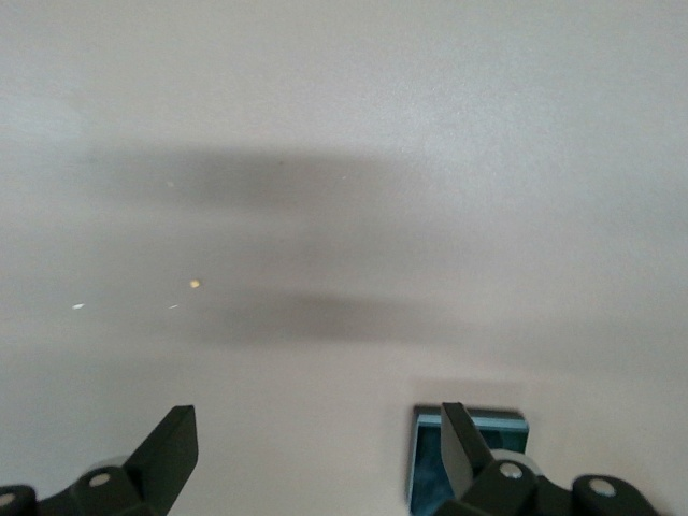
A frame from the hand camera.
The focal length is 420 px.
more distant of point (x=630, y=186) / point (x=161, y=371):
Point (x=161, y=371).
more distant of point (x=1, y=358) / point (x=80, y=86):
Point (x=1, y=358).
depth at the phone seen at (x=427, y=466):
28 cm.
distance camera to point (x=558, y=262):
25 cm.
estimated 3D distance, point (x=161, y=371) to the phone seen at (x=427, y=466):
19 cm.
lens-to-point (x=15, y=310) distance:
28 cm.
